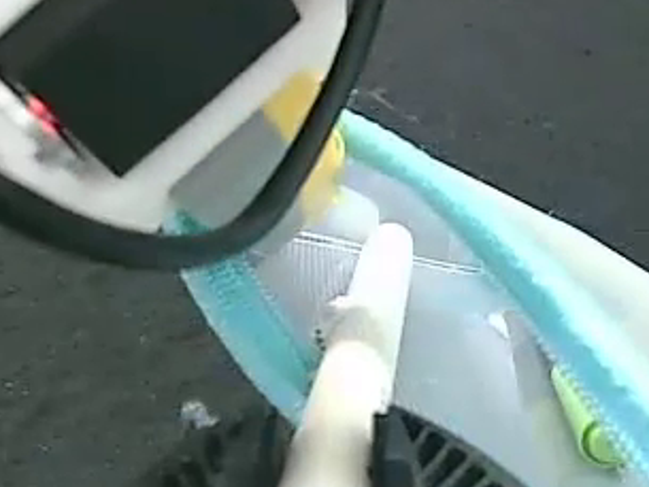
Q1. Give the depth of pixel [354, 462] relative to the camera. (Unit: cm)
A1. about 13.1 cm

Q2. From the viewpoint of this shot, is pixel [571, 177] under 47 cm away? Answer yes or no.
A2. yes

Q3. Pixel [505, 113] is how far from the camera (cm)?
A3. about 38.1 cm

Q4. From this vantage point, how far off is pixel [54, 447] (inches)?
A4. about 10.7 in

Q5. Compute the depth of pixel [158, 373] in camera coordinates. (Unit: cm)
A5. about 28.9 cm

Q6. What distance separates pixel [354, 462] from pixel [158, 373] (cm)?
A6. about 16.7 cm

